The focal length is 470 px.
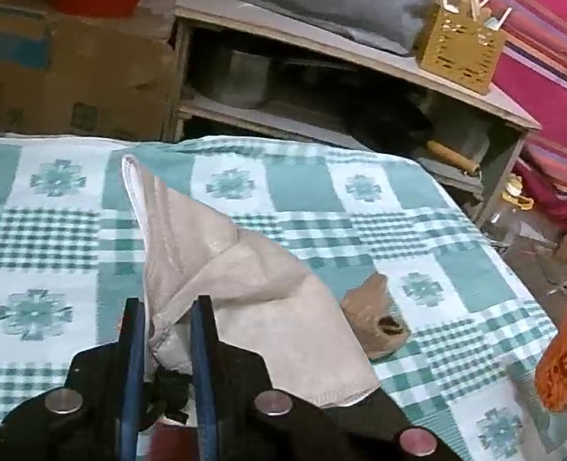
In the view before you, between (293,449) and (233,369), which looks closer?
(293,449)

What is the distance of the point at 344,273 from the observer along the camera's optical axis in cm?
39.5

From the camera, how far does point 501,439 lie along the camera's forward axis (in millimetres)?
298

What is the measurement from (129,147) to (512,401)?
1.317 feet

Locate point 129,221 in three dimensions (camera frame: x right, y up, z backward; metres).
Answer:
(-0.121, 0.007, -0.360)

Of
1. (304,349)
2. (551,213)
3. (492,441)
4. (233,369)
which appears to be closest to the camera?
(233,369)

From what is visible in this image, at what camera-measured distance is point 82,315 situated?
0.275 meters

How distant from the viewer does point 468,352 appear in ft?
1.188

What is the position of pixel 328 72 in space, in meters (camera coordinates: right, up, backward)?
(0.122, 0.379, -1.110)

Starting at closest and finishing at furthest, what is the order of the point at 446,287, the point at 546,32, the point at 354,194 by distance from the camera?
the point at 446,287, the point at 354,194, the point at 546,32

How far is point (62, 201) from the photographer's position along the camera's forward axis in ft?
1.146

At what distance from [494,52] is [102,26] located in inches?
28.55

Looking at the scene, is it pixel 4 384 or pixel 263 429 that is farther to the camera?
pixel 4 384

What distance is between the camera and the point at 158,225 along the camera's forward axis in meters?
0.145

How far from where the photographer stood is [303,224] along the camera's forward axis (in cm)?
43.3

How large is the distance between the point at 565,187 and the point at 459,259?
128.1cm

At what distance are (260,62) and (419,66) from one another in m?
0.315

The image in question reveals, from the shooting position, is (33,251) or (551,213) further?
(551,213)

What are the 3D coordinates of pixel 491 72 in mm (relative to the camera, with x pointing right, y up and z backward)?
(431, 295, -838)

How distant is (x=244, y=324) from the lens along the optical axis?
0.449 ft

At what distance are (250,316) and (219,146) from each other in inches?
13.24

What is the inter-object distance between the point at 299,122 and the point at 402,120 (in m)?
0.221

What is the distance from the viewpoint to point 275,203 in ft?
1.459
